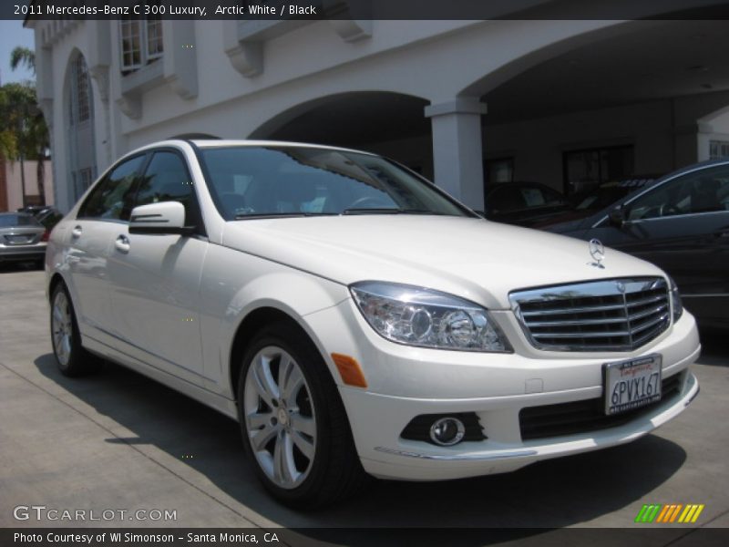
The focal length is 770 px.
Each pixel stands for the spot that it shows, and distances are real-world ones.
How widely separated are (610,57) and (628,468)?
32.3 feet

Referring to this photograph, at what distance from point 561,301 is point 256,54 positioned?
12.9 m

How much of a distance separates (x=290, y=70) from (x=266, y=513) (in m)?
11.9

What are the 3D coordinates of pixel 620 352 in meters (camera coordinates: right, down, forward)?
(1.03, 0.32, 3.10)

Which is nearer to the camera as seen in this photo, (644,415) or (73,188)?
(644,415)

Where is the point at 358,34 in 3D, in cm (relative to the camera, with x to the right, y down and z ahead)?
(-9, -374, 1202)

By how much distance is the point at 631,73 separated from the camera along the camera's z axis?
1358 cm

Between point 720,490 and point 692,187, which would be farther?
point 692,187

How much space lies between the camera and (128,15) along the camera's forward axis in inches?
795

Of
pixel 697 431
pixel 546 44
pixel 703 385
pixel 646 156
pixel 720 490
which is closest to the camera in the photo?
pixel 720 490

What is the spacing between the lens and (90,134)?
82.3ft

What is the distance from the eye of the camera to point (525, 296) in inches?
117

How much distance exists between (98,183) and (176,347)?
7.03 ft

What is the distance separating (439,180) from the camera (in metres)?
11.3

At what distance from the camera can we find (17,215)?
18.1m

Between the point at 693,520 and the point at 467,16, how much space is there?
8.61 m

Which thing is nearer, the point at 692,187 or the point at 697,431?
the point at 697,431

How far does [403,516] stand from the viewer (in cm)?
320

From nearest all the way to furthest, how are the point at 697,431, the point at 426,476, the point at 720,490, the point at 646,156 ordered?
the point at 426,476 → the point at 720,490 → the point at 697,431 → the point at 646,156

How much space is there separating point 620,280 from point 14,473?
3023mm

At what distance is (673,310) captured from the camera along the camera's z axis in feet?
11.9

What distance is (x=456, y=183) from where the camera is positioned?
11070mm

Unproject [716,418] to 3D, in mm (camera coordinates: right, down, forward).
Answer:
(2013, 831, 4398)
